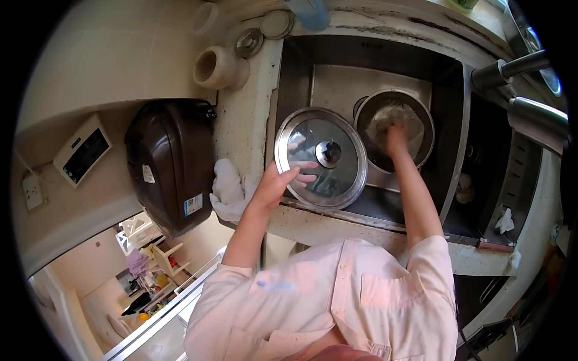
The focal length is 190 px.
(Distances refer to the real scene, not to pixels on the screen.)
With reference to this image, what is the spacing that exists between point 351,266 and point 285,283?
11.3 cm

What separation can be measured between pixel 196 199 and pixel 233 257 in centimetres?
17.1

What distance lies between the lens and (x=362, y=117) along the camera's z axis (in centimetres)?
47.0

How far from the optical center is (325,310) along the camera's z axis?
7.92 inches

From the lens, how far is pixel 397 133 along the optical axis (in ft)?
1.30

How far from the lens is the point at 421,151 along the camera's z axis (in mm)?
428

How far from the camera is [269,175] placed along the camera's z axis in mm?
334

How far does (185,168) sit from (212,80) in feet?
0.64

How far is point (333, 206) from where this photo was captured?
0.38m

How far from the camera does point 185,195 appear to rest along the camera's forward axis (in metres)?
0.37

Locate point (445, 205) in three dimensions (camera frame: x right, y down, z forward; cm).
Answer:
(33.5, 4.6, 30.0)

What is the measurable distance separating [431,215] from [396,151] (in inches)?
7.01

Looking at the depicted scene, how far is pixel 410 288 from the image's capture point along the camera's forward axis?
196 mm

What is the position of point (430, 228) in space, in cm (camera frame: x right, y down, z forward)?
(24.7, 7.9, 25.5)

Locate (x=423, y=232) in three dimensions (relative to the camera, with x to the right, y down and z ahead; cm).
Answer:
(23.2, 8.7, 26.1)

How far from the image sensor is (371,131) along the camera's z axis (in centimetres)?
48.9

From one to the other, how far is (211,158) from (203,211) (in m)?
0.15
